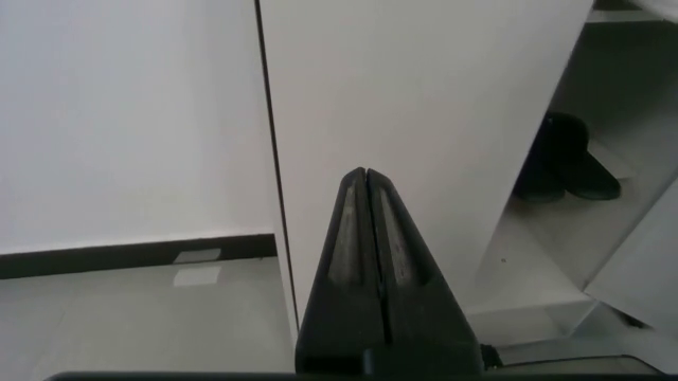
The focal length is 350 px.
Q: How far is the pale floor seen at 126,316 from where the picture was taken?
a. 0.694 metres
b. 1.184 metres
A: a
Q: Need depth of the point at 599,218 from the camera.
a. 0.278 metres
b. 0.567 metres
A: b
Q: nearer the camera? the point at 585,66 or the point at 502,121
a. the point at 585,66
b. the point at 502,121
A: b
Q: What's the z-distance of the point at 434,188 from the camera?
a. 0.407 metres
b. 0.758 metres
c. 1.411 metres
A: a
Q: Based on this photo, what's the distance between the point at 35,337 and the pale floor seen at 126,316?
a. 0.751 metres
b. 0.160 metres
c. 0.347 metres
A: b
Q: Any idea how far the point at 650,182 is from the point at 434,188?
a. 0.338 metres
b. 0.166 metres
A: a
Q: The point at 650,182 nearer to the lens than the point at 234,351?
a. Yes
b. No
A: a
